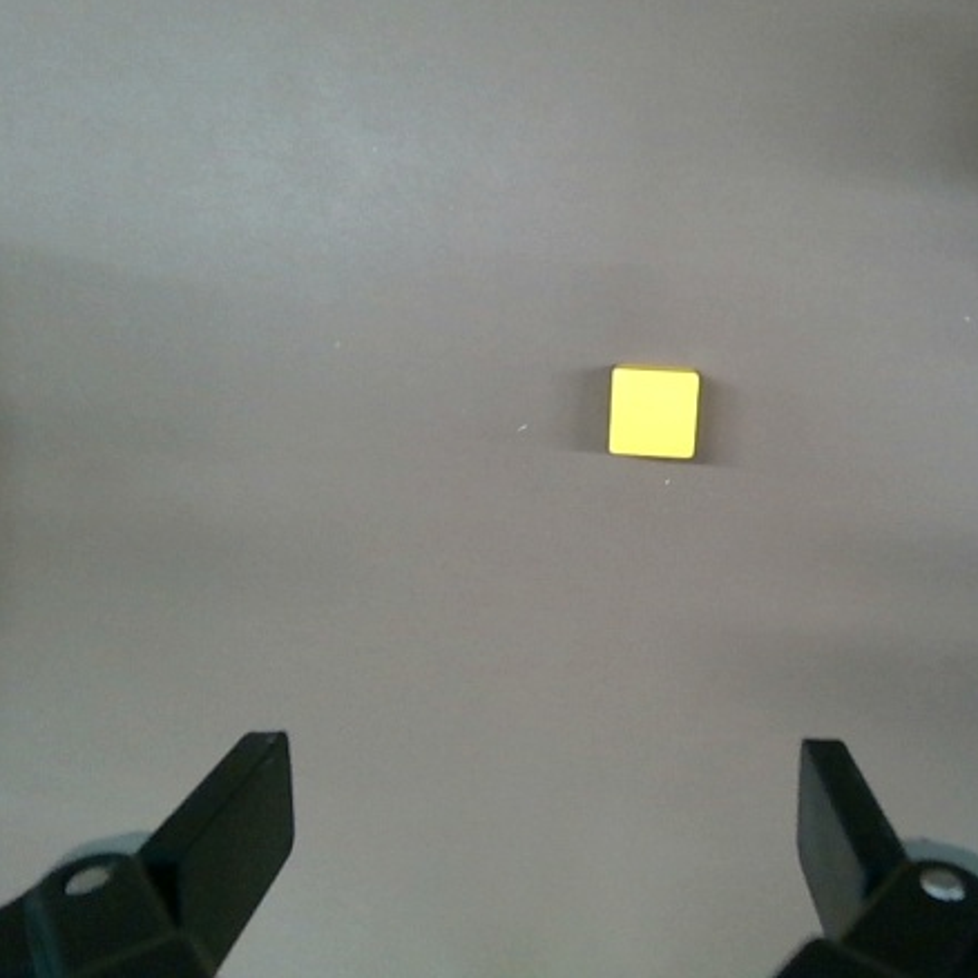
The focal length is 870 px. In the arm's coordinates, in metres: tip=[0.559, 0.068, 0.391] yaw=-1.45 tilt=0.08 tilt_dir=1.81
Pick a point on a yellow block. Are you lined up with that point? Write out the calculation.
Yellow block: pixel (653, 398)
Going straight down, the gripper lands at: (635, 460)
Error right in the picture ≈ 0.013 m
Error up in the picture ≈ 0.044 m
Picture right, in the arm's axes = (cos(yaw), sin(yaw)) = (cos(-1.45), sin(-1.45)) = (0.121, -0.993)
Picture up, in the arm's axes = (-sin(yaw), cos(yaw)) = (0.993, 0.121)
Move = error right × picture right + error up × picture up = 0.013 × (0.121, -0.993) + 0.044 × (0.993, 0.121) = (0.045, -0.008) m
New position = tip + move = (0.559, 0.068) + (0.045, -0.008) = (0.604, 0.060) m
Distance to move = √(0.045² + (-0.008)²) = 0.046 m
Lined up (within 0.02 m)? 0.046 ≥ 0.02, so no
